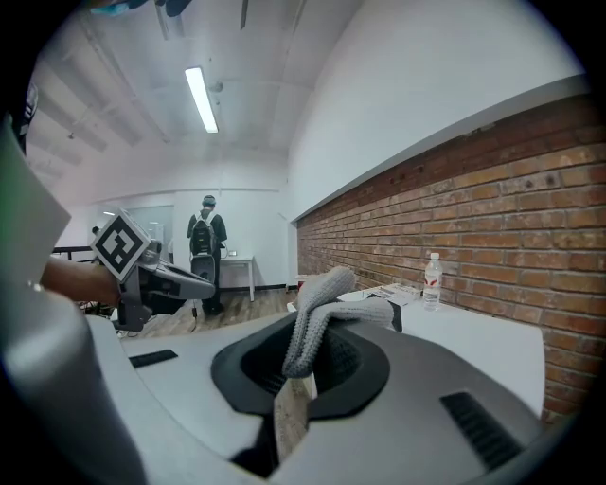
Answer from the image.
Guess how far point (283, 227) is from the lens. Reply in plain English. That's 3.04 metres.
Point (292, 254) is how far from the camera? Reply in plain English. Close to 2.99 metres.
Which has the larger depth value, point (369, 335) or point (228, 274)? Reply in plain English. That would be point (228, 274).
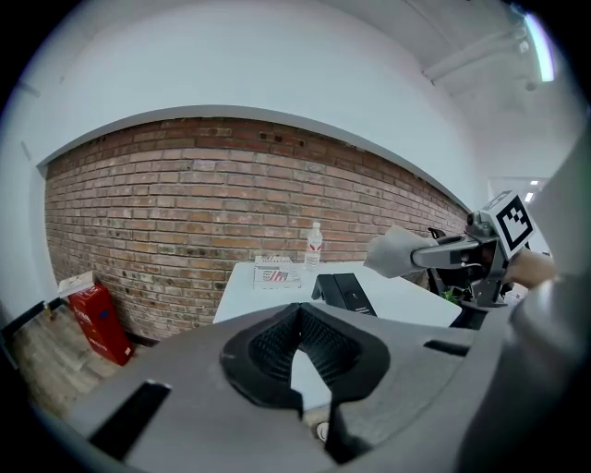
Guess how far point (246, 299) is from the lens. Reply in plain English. That's 0.38 metres.
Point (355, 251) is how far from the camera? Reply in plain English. Close to 0.83 metres.
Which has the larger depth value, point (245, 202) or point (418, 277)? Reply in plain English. That would be point (418, 277).
